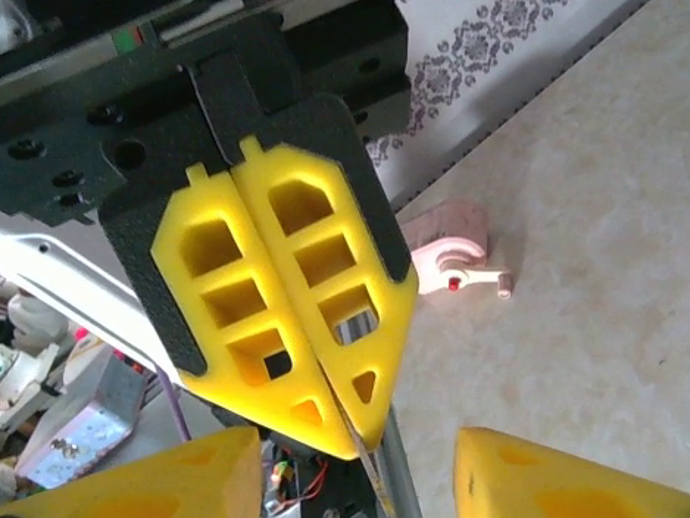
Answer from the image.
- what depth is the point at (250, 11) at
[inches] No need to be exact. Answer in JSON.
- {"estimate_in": 5}
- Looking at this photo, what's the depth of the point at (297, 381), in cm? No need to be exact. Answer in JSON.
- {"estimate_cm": 11}
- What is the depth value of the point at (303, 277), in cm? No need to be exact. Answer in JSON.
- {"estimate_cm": 11}
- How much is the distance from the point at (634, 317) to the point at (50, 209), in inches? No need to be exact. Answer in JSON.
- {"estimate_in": 15}
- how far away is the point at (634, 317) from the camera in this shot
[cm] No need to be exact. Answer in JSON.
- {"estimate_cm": 40}
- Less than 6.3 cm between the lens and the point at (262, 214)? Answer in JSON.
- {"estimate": false}
